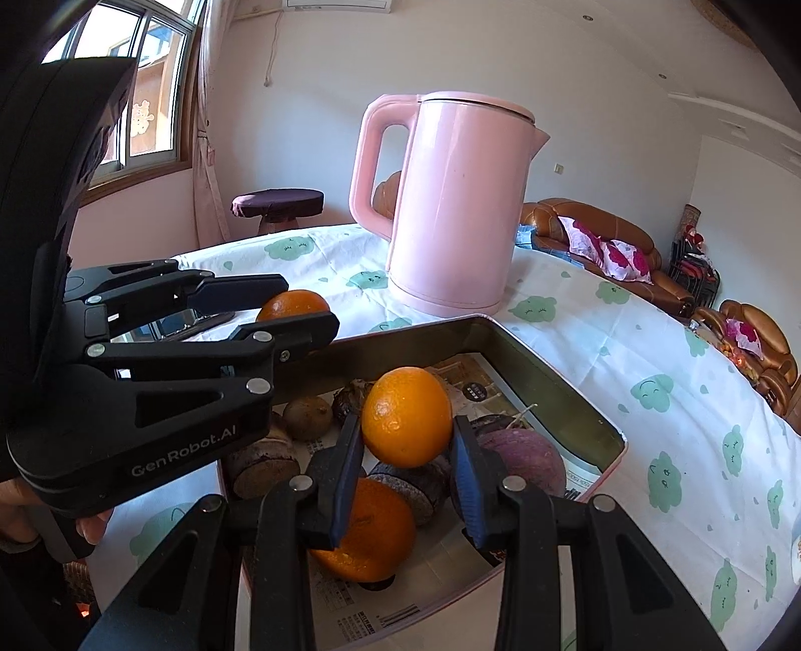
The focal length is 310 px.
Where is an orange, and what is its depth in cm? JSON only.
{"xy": [407, 416], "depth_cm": 10.5}
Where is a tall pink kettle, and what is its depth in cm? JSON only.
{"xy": [471, 147], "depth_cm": 23.1}
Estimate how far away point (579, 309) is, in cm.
32.7
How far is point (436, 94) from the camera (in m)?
0.215
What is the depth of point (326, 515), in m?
0.068
